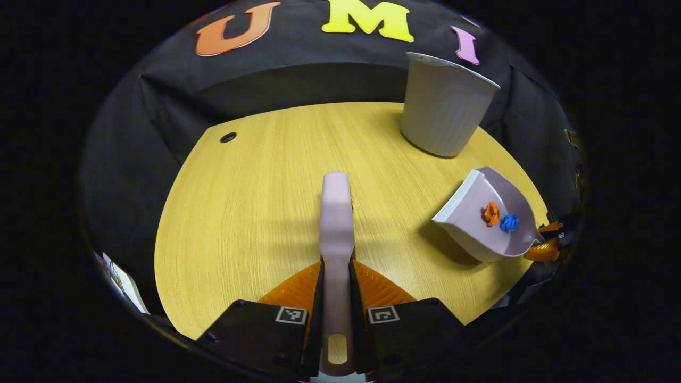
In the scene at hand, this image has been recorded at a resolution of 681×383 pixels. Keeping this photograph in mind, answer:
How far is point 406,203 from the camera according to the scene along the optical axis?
0.21 metres

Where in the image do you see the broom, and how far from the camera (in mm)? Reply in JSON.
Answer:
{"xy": [335, 223], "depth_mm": 143}

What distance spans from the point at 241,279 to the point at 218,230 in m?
0.08

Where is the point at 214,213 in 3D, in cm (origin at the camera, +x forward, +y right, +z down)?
(19.2, -18.2, 3.4)

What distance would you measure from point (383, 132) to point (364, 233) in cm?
23.8

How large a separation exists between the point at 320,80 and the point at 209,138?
327 millimetres

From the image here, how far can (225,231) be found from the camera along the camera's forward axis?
0.18m

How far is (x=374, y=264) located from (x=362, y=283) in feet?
0.21

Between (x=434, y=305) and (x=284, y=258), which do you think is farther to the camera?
(x=284, y=258)

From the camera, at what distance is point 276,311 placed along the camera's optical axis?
0.06 metres

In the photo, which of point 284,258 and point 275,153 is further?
point 275,153

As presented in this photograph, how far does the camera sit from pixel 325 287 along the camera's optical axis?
10.7 cm

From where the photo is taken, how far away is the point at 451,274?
148 millimetres

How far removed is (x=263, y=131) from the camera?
0.32 m

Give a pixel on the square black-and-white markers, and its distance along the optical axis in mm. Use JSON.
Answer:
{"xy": [291, 315], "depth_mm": 62}

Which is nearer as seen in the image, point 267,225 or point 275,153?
point 267,225

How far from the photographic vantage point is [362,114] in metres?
0.36

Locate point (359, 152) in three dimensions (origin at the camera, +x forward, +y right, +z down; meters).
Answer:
(0.269, 0.031, -0.075)

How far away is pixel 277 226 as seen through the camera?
18.8 cm
